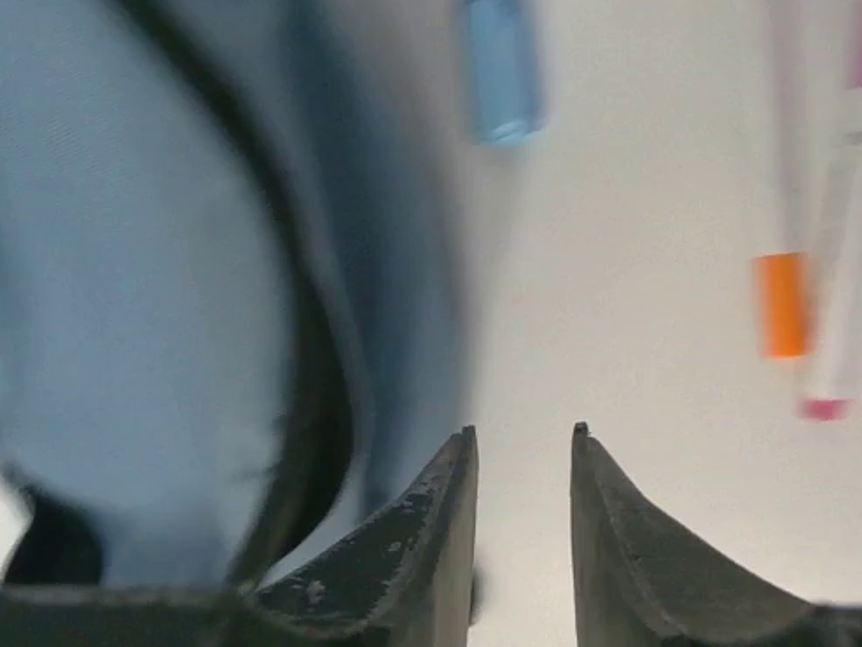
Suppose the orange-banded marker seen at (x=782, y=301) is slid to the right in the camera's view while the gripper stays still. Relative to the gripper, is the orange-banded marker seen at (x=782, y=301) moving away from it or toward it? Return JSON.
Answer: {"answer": "away from it"}
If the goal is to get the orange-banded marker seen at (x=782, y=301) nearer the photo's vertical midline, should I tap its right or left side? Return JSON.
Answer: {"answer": "right"}
